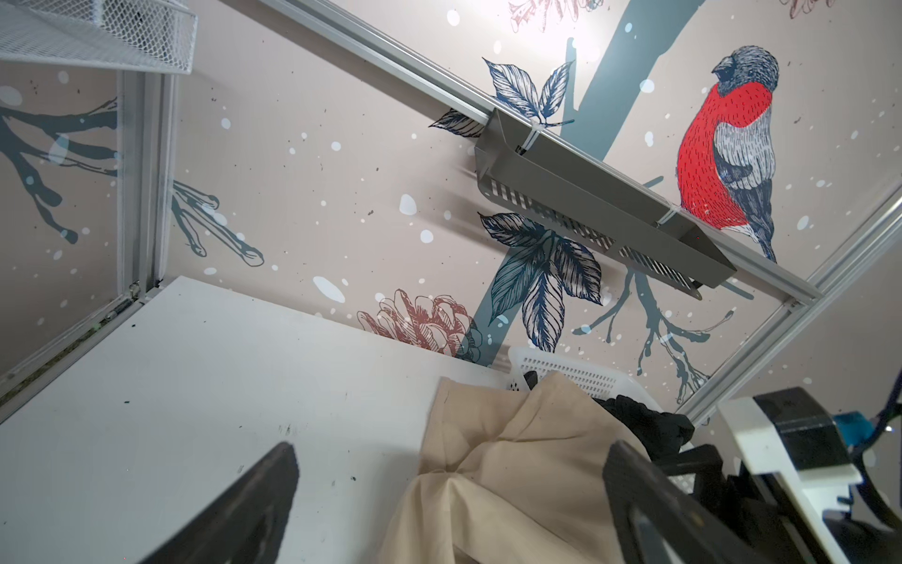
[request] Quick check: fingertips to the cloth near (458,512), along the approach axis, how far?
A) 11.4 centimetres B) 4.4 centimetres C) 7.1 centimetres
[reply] A
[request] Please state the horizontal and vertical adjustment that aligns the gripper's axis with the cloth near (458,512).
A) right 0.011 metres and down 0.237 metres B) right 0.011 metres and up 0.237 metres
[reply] A
